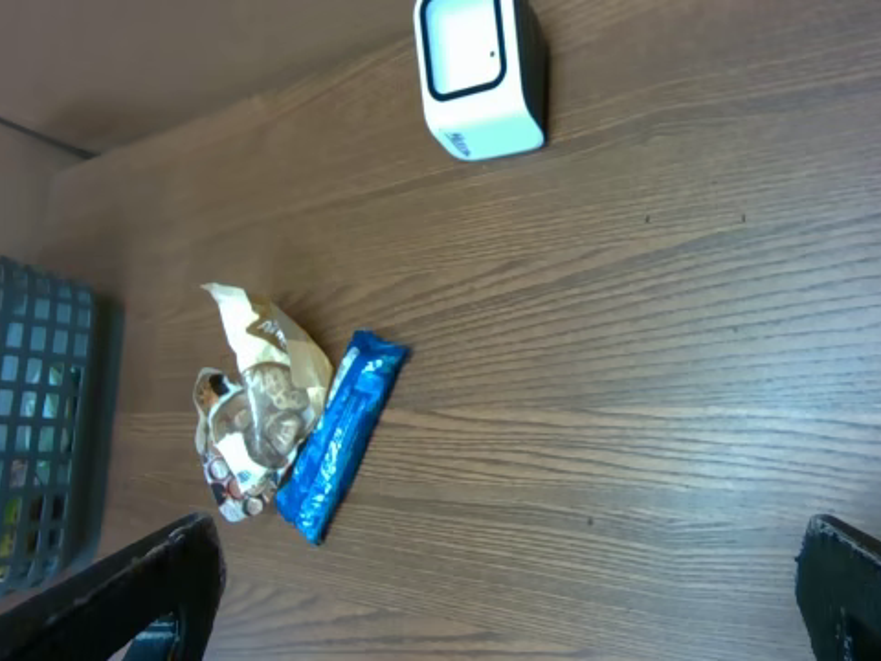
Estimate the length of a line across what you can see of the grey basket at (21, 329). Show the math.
Real size: about 34.4 cm
Opposite edges: (22, 265), (22, 588)
Size in pixels = 588 - 265 = 323 px
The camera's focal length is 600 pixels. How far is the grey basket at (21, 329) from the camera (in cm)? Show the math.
Depth = focal length * real size / size in pixels = 600 * 34.4 / 323 = 63.9 cm
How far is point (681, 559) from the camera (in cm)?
38.4
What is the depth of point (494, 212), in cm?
50.6
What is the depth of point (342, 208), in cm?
59.8
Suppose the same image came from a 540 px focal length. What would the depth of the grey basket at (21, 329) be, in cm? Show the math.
Depth = focal length * real size / size in pixels = 540 * 34.4 / 323 = 57.5 cm
